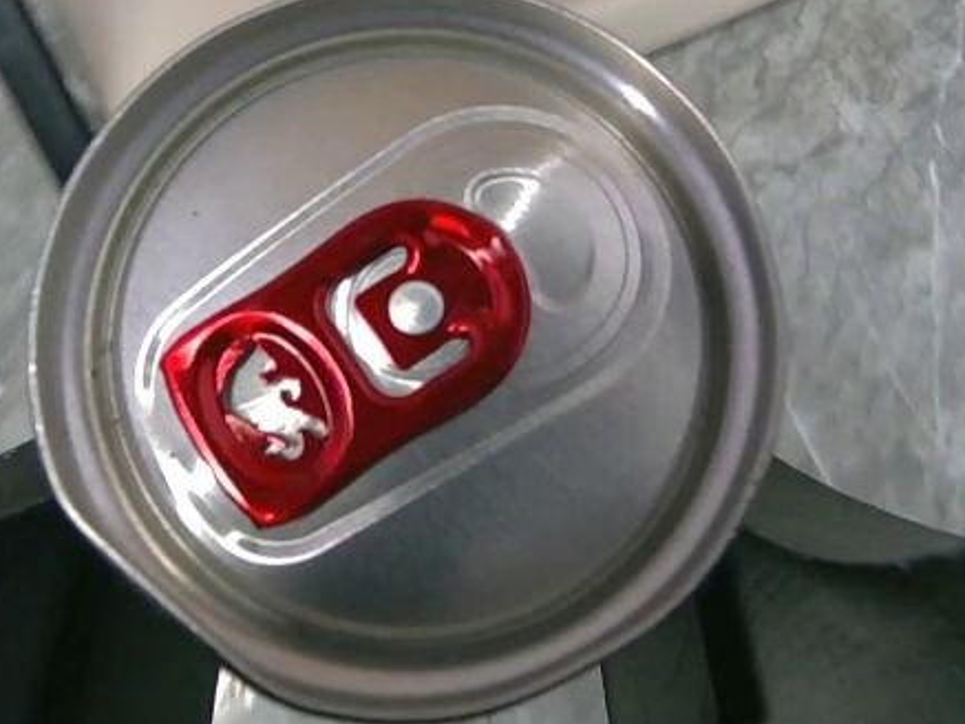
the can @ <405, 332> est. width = 60 millimeters
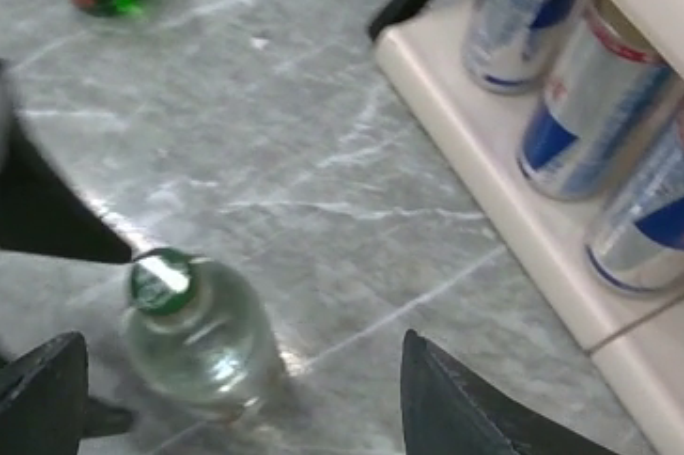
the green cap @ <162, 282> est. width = 25 millimeters
